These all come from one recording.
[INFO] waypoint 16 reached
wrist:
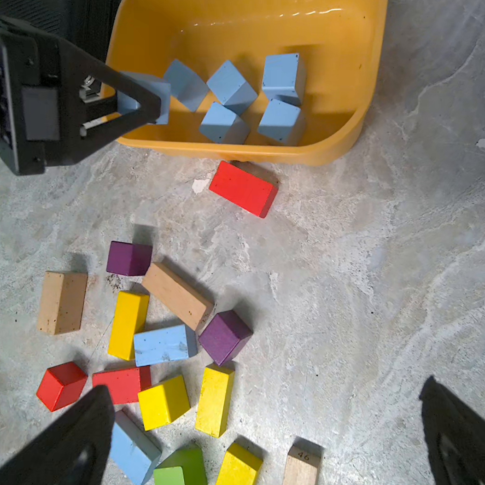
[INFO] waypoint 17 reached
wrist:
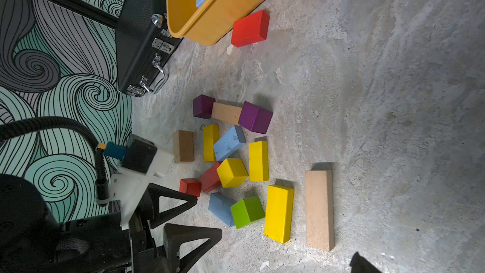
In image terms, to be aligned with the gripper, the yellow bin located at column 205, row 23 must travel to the right.
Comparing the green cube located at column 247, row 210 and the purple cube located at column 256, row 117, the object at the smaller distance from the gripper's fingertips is the green cube.
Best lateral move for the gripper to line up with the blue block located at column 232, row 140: left.
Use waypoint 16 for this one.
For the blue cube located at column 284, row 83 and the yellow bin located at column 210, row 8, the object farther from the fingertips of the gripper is the yellow bin.
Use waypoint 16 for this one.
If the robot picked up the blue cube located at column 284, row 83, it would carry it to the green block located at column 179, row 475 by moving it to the left in the frame.
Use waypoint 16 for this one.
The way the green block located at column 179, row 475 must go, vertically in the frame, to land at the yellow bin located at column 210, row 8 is up.
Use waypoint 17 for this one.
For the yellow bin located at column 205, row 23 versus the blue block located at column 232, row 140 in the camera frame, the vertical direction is up.
